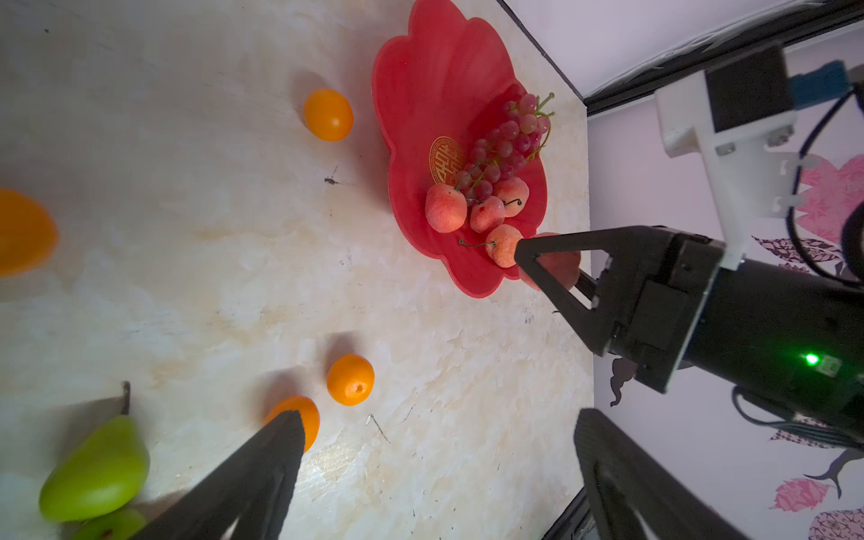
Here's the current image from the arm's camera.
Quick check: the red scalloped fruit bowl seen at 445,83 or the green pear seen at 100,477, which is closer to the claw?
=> the green pear
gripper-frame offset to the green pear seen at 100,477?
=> 0.138 metres left, 0.045 metres down, 0.014 metres forward
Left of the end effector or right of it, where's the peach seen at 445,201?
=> right
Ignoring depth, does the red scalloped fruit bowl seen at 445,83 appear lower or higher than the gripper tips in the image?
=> higher
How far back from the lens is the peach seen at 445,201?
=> approx. 0.266 metres
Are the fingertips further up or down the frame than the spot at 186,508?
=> up
